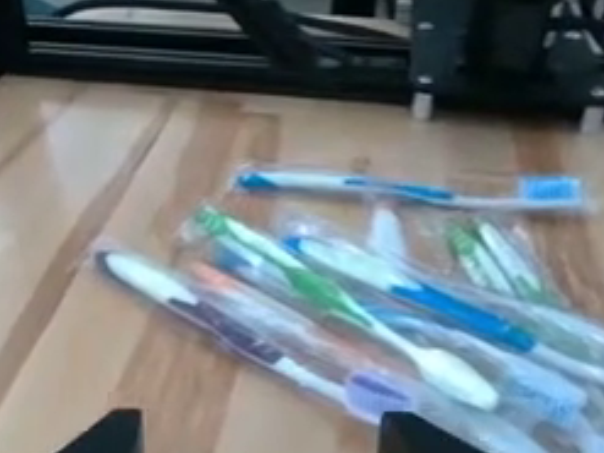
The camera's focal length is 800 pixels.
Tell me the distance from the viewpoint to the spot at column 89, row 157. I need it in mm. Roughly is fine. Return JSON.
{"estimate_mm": 481}
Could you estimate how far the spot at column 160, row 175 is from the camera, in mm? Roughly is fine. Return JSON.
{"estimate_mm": 468}
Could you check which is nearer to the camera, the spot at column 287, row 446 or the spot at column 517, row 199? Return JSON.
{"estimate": "spot at column 287, row 446"}
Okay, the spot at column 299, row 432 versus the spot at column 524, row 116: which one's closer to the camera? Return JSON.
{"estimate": "spot at column 299, row 432"}
